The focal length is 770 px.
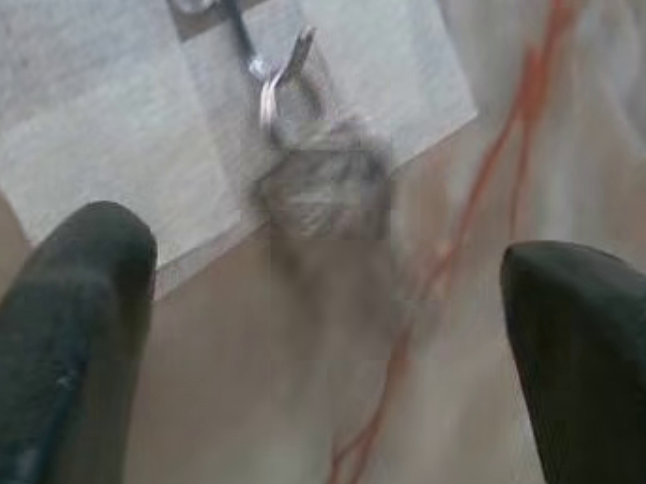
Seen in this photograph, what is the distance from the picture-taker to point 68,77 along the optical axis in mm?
110

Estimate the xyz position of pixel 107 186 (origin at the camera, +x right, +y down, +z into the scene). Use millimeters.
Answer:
(-33, -9, 116)

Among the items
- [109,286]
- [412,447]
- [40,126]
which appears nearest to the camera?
[109,286]

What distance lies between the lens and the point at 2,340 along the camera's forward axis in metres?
0.07

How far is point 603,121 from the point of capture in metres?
0.21

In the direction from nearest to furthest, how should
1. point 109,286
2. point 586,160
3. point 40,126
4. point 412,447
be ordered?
point 109,286, point 40,126, point 412,447, point 586,160

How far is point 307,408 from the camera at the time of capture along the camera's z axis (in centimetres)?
15.3

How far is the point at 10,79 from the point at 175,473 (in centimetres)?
7.2

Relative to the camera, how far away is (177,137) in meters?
0.12

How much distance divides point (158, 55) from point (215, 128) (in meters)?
0.02

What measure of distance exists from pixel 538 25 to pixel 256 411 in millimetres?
115

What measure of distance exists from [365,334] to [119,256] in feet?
0.26

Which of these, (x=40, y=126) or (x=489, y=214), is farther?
(x=489, y=214)

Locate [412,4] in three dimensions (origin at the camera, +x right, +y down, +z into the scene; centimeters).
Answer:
(1.8, -4.9, 15.6)

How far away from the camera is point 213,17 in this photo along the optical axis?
0.409 ft

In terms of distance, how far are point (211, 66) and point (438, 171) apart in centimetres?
6.3

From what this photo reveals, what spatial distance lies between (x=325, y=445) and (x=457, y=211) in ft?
0.20

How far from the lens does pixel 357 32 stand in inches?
5.77

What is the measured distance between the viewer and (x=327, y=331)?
153 millimetres

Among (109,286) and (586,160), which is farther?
(586,160)

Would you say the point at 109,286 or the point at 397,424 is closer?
the point at 109,286

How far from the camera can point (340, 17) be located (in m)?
0.14

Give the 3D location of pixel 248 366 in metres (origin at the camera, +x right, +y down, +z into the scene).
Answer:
(-0.014, 0.023, 0.141)
